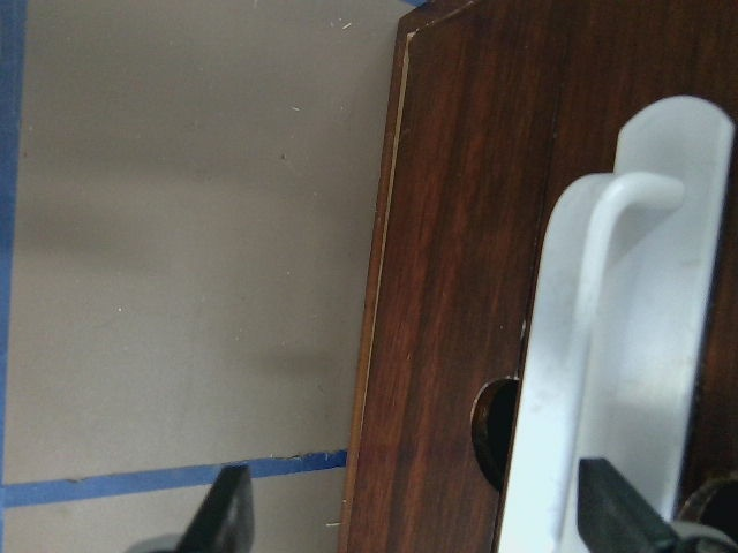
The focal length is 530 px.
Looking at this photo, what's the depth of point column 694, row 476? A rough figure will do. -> 13 centimetres
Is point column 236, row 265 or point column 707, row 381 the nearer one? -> Point column 707, row 381
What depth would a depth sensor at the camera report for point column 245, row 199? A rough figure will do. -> 25 centimetres
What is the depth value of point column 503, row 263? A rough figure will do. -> 19 centimetres
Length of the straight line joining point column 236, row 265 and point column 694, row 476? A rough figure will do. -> 19 centimetres
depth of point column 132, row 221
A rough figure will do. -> 22 centimetres
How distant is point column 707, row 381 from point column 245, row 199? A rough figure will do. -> 19 centimetres
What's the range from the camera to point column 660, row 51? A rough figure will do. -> 14 centimetres
